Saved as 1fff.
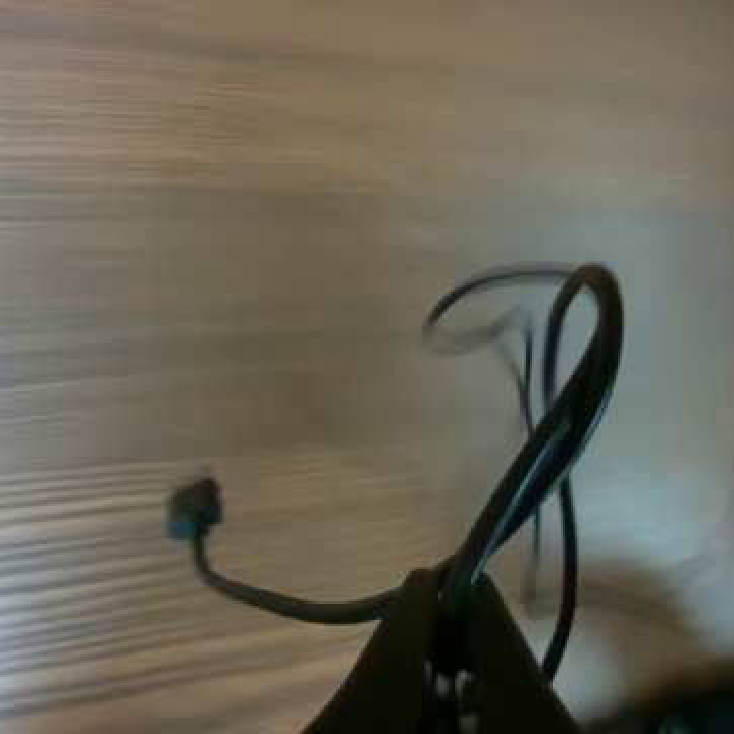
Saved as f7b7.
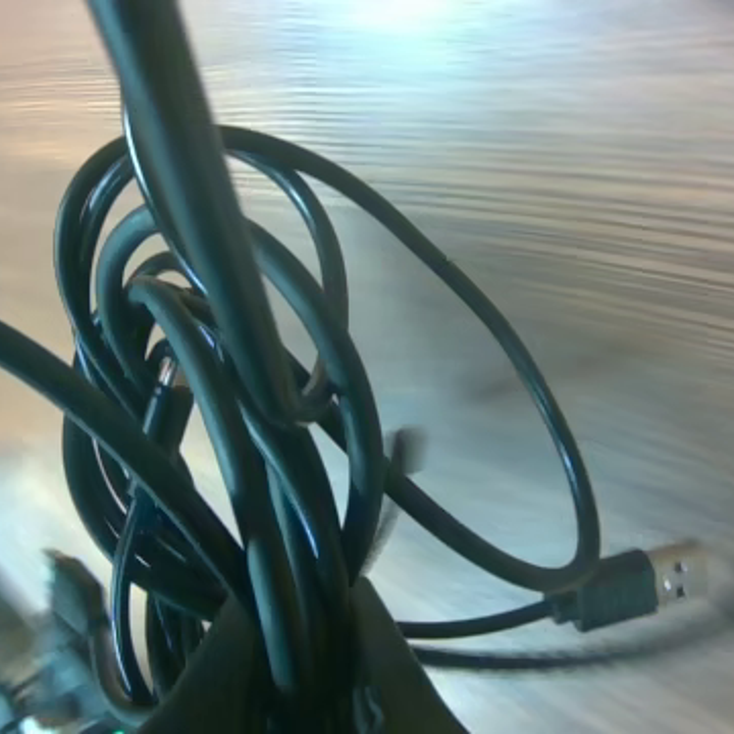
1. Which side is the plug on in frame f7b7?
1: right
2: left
1
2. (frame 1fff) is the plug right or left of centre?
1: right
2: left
2
